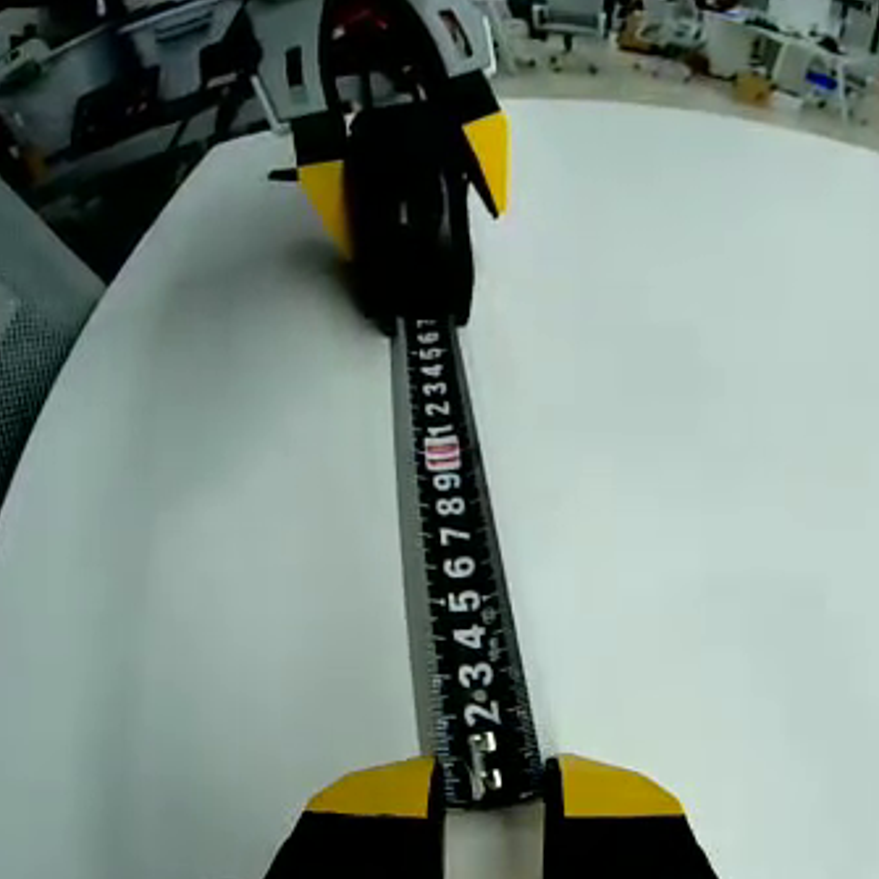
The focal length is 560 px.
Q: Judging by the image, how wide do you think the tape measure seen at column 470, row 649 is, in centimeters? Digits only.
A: 2.6
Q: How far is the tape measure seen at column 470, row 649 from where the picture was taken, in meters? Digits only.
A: 0.136
